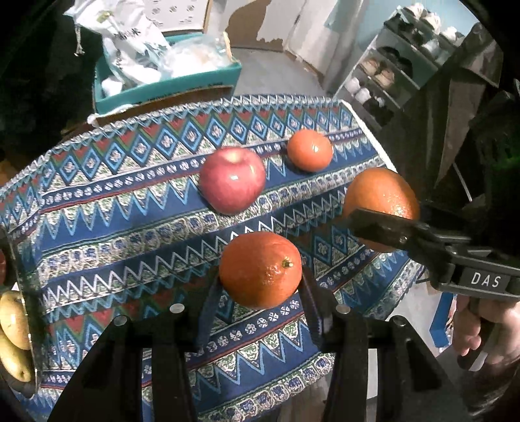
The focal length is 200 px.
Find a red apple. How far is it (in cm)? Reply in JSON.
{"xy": [231, 180], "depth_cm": 18.1}
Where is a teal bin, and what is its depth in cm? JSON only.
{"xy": [228, 75], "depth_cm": 38.2}
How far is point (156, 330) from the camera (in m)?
0.059
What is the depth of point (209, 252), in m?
0.209
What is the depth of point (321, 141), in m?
0.253
